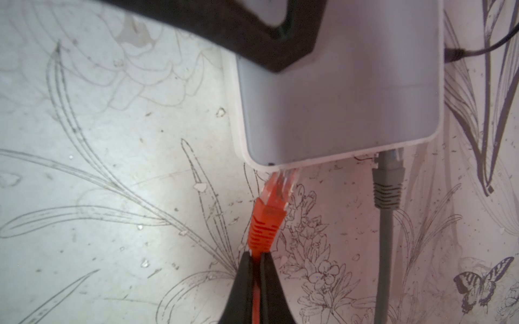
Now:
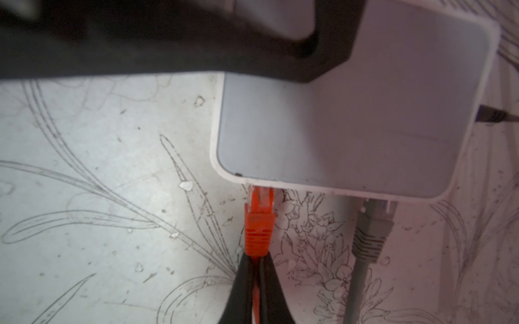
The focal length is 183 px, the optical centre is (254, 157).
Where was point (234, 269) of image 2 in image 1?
[235, 264]
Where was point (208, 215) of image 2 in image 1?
[217, 214]
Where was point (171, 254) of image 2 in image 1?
[178, 250]
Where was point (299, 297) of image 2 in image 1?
[287, 289]
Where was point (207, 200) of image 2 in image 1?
[217, 201]
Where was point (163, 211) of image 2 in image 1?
[175, 209]
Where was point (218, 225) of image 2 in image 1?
[225, 224]
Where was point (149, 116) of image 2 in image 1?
[173, 120]
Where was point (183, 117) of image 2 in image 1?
[205, 125]
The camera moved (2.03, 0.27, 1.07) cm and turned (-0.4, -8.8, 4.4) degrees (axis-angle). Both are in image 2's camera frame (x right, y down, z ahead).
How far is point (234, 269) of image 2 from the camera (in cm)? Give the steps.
Same point in image 1: (235, 264)
Lens distortion: small, but non-square pixels can throw off triangulation
Estimated depth ≈ 9.8 cm
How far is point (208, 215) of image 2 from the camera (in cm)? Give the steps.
Same point in image 1: (217, 214)
Lens distortion: small
With the camera's turn undone = (217, 214) rotated by (0.4, 8.8, -4.4) degrees = (250, 213)
Disparity in x = 250 − 208 = 42 px
Pixels from centre = 250 − 254 = -4 px
Depth = (focal length × move right − pixels from centre × move ahead) ÷ disparity = (183 × 2.03 − (-4) × 1.07) ÷ 42 = (371.49 − (-4.28)) ÷ 42 = 375.77 ÷ 42 = 8.9 cm
